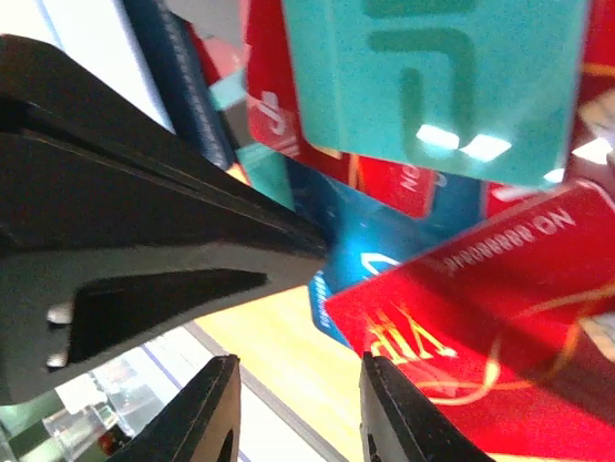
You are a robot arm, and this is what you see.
Prompt: Is it pixel 422,166 or pixel 58,12 that's farther from the camera?
Response: pixel 58,12

Prompt: Is it pixel 209,20 or pixel 4,320 that's farther from the camera?
Response: pixel 209,20

Prompt: Is it pixel 399,132 or pixel 115,49 that's farther from the camera?
Response: pixel 115,49

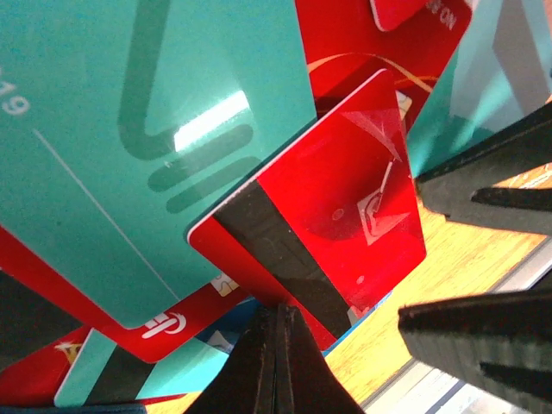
Prompt: Is it pixel 452,237 or pixel 384,99 that's farther from the camera?
Response: pixel 452,237

Prompt: Is it pixel 371,271 or pixel 302,247 that's farther from the camera?
Response: pixel 371,271

Prompt: Is it pixel 501,198 or pixel 328,58 that's farther from the camera?
Response: pixel 501,198

